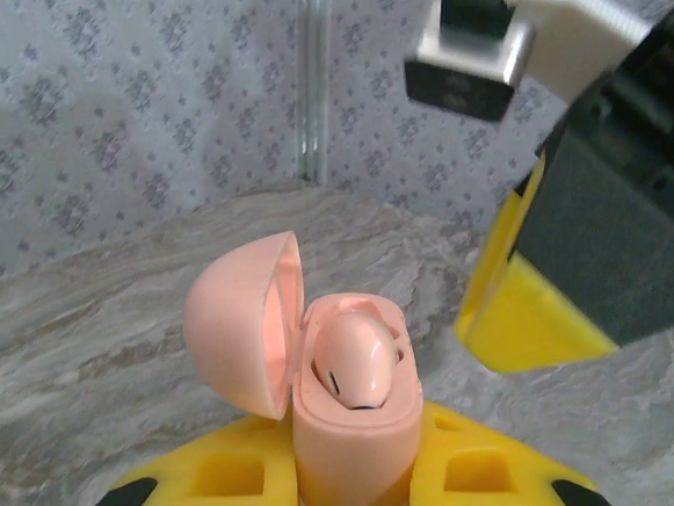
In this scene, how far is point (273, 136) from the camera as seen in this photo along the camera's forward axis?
78.3 centimetres

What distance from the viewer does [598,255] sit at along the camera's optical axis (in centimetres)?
11.4

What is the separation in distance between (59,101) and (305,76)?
0.41 metres

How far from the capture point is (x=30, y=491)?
0.27 meters

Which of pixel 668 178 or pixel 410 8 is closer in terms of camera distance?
pixel 668 178

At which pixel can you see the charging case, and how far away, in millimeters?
(355, 454), 62 millimeters

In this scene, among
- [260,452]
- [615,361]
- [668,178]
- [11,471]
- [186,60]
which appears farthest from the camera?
[186,60]

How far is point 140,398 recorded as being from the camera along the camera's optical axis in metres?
0.33

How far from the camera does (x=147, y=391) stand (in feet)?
1.12

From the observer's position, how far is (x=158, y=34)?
56.8cm

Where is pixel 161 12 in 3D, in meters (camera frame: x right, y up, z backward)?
(-0.215, 0.295, -0.563)

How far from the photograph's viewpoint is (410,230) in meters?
0.62

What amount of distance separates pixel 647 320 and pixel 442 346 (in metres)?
0.30

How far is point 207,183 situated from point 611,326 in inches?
25.69

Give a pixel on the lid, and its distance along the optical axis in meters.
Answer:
(241, 325), 0.064 meters

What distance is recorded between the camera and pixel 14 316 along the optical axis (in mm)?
418

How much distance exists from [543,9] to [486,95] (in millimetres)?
31

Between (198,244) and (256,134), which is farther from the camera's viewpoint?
(256,134)

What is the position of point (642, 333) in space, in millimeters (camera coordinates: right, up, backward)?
(76, -20, -111)
